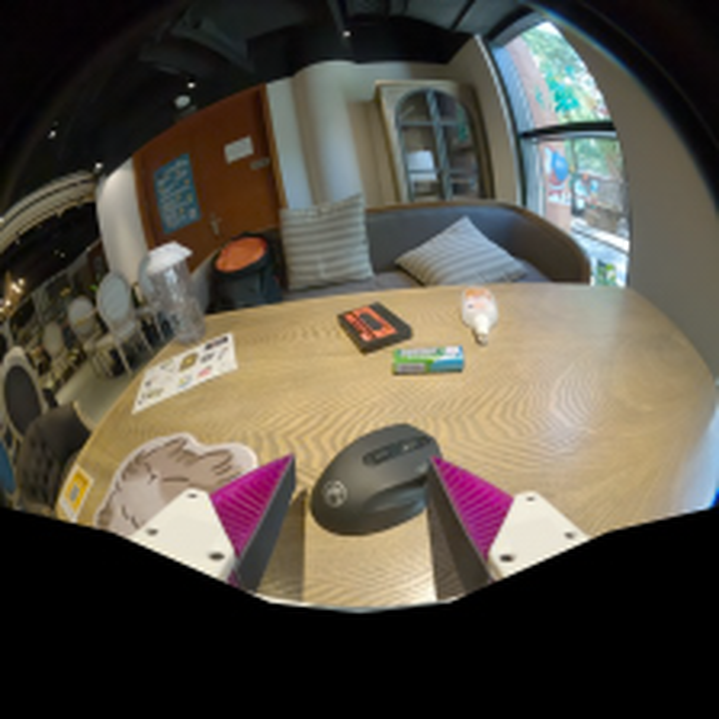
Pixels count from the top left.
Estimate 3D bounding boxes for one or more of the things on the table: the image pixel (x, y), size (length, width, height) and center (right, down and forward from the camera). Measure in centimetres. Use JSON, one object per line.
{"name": "black computer mouse", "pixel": [377, 483], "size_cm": [10.9, 6.7, 3.8], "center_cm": [1.7, 9.7, 20.0]}

